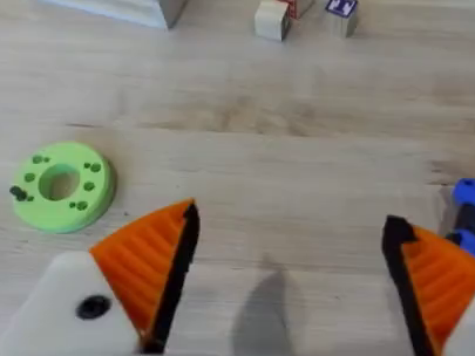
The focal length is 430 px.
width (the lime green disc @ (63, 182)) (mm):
86
